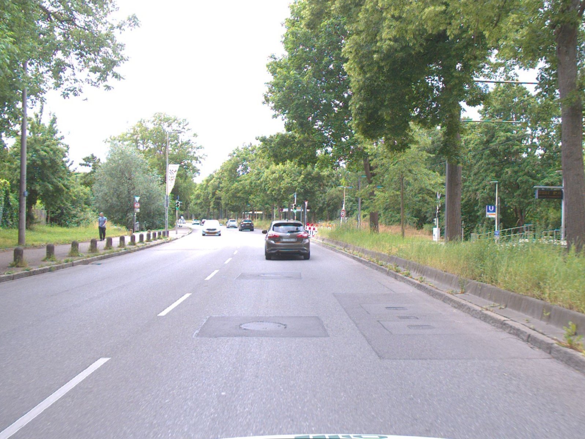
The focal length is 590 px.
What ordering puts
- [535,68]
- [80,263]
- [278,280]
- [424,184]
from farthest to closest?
1. [424,184]
2. [80,263]
3. [278,280]
4. [535,68]

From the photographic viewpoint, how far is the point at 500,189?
5499cm

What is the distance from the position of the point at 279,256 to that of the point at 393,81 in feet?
25.8

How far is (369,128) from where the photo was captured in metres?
18.1

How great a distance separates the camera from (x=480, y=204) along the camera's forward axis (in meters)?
57.2

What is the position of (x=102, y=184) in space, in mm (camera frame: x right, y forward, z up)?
(-23571, 74010, 4090)

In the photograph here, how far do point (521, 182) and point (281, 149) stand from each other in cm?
2732

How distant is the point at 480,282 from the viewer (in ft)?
35.1

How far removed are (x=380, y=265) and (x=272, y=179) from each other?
45160 millimetres

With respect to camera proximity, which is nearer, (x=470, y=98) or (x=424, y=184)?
(x=470, y=98)

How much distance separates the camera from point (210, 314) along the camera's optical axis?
9785mm

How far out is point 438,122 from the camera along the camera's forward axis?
17.9 metres

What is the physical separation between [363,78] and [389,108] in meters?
1.22

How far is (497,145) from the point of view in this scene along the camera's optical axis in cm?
5391

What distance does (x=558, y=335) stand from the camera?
7128 millimetres

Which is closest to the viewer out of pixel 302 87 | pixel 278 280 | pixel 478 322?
pixel 478 322

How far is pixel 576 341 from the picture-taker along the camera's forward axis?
655 cm

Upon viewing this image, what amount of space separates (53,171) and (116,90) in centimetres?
1382

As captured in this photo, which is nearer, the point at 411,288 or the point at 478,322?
the point at 478,322

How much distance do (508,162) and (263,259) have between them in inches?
1533

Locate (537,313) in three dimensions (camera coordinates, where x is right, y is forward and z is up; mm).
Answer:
(3476, 8289, -1268)

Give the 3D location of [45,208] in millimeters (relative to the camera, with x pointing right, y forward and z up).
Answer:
(-20229, 49026, 882)

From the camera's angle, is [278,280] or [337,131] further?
[337,131]
